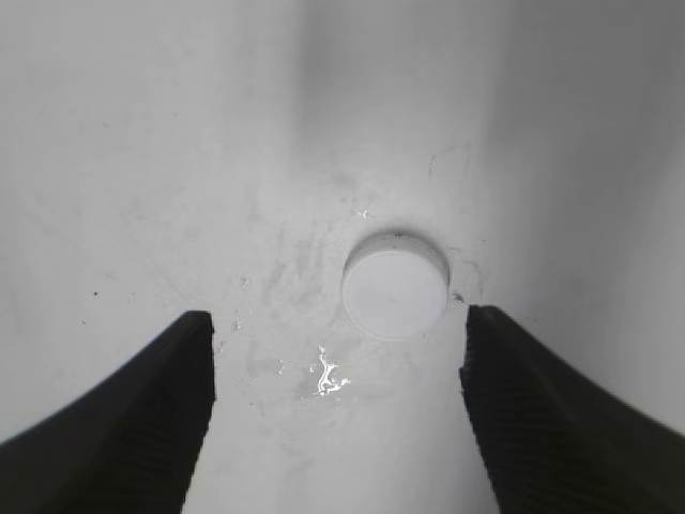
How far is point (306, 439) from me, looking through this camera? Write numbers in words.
Twenty-four centimetres.
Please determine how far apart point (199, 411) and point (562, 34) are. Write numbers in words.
Fourteen centimetres.
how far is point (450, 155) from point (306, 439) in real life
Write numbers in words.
Fourteen centimetres.
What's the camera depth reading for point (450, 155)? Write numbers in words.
Eighteen centimetres.
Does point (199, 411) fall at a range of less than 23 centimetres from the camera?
Yes.
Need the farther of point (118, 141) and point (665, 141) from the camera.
Point (118, 141).
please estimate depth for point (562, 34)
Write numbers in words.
Sixteen centimetres.
